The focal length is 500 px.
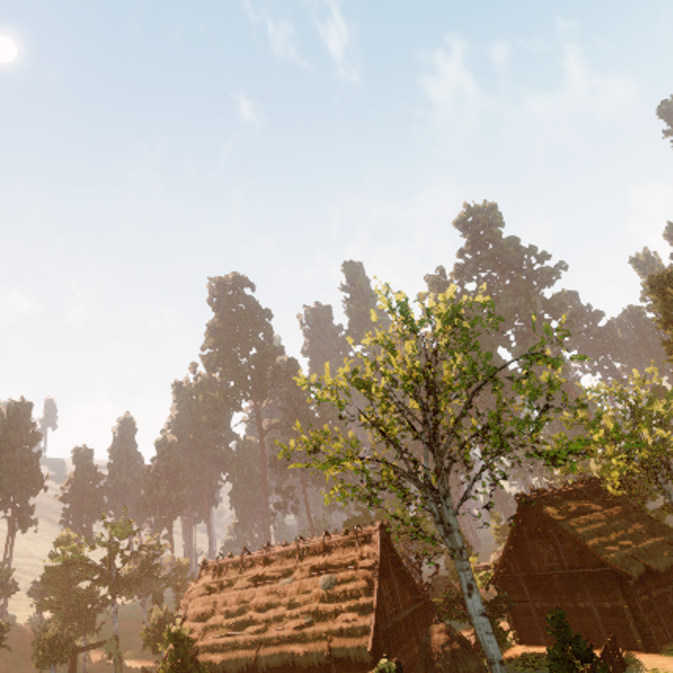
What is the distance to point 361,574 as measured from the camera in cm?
2693

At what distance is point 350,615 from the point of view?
2523cm

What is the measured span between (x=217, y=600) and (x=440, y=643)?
1297 cm

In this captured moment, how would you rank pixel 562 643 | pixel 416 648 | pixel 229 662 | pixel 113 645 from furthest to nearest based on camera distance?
pixel 113 645 → pixel 416 648 → pixel 229 662 → pixel 562 643

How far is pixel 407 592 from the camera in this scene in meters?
30.7

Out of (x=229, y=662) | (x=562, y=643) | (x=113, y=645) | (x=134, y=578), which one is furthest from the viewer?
(x=134, y=578)

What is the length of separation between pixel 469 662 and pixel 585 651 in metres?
6.18

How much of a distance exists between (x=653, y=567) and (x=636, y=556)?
3.40 ft

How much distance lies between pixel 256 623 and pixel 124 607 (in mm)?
57711

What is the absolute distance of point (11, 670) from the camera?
184 feet

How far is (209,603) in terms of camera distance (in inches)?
1185

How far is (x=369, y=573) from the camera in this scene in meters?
26.9

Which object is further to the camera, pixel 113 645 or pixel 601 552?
pixel 113 645

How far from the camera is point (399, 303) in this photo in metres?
19.2

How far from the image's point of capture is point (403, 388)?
19973 mm

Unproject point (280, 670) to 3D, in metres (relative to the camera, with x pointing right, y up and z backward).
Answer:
(-3.00, -15.65, -25.71)

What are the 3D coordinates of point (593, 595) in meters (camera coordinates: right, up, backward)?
(13.62, -13.77, -31.10)

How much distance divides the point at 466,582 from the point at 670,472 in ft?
77.2

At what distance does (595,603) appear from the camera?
31.1 meters

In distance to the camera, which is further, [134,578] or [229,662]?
[134,578]

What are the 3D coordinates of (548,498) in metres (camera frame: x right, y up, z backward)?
(12.76, -9.70, -34.43)

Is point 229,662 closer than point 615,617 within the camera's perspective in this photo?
Yes

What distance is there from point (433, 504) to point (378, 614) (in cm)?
778
